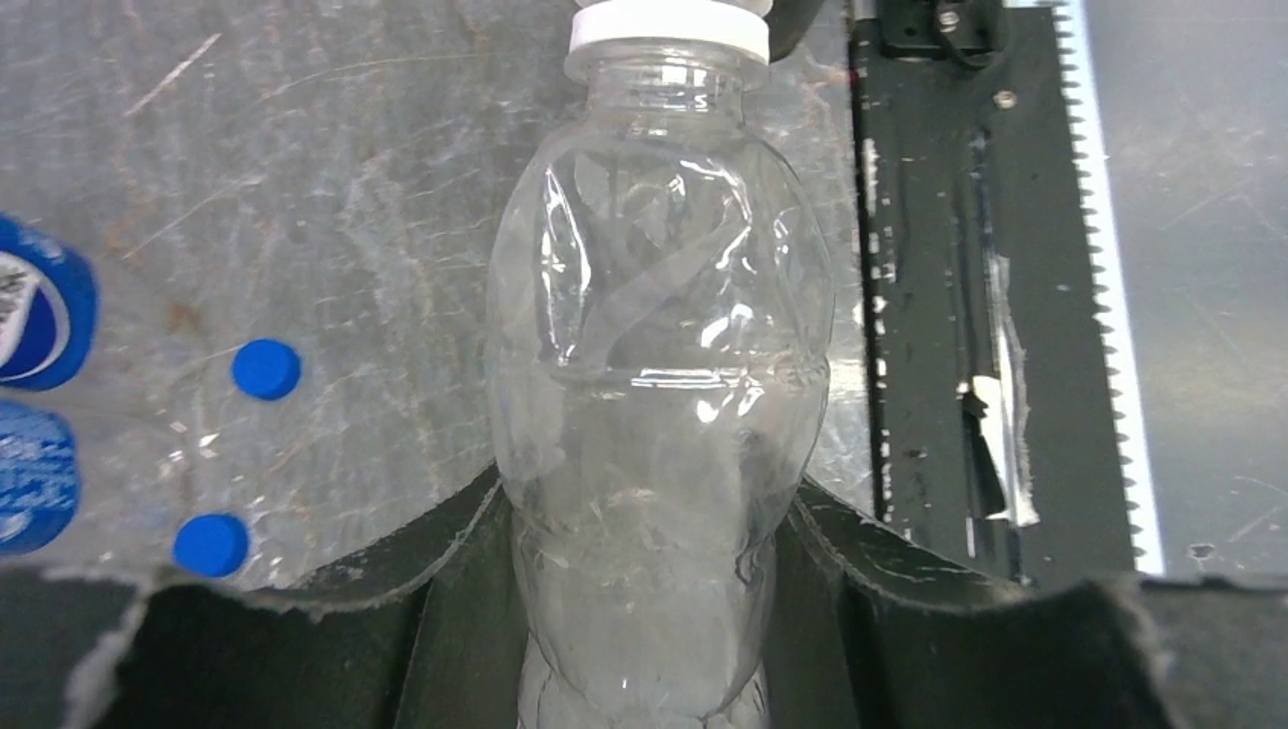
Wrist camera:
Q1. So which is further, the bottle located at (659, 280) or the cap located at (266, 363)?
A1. cap

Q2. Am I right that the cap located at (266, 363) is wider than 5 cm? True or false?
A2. False.

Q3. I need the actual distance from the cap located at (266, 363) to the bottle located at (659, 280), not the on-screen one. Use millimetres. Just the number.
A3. 308

